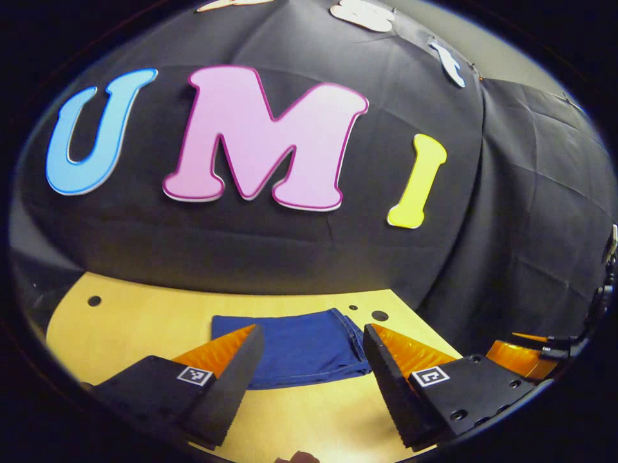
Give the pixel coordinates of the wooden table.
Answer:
[117,321]

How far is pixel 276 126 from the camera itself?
0.345 meters

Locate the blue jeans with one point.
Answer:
(297,348)

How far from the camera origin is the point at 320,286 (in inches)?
22.32

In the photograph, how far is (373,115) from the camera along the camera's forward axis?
1.251 feet

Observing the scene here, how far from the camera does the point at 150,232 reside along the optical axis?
375mm

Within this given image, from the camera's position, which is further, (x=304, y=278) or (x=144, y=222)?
(x=304, y=278)

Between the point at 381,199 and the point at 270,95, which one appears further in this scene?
the point at 381,199

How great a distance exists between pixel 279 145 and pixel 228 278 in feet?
1.234

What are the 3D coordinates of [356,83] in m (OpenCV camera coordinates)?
(0.101, -0.369, 0.330)

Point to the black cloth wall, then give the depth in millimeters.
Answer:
[291, 251], 483 millimeters

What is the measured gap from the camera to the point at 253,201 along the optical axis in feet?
1.326

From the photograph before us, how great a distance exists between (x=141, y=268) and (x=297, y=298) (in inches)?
18.47

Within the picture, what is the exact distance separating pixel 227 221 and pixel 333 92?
381 millimetres

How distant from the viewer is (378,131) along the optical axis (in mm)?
402

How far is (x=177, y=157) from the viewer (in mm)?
322

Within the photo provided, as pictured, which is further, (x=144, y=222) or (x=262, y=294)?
(x=262, y=294)

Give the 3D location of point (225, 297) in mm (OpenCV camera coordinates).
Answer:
(-237, 211, 522)

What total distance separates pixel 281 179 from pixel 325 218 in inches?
5.56

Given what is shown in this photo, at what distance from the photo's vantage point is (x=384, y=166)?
1.456 ft
